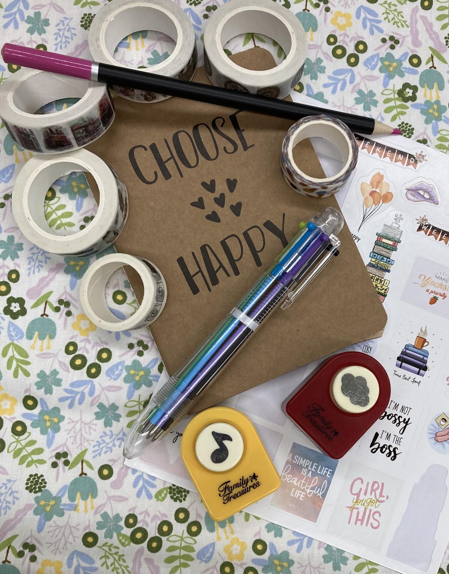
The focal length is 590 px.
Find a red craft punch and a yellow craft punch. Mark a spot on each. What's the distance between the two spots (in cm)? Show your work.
Red craft punch: at (339, 401), depth ~ 25.8 cm
Yellow craft punch: at (227, 461), depth ~ 25.9 cm
Difference across the image ~ 5.6 cm
Depth difference = 25.9 - 25.8 = 0.1 cm
Distance = sqrt(difference across the image**2 + depth difference**2) = sqrt(5.6**2 + 0.1**2) = 5.6 cm
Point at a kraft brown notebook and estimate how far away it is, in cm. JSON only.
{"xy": [229, 232], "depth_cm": 27.7}
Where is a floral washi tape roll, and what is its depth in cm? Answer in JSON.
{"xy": [37, 194], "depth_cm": 27.0}
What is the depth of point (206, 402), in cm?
27.1
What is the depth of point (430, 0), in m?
0.295
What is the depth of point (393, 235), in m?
0.284
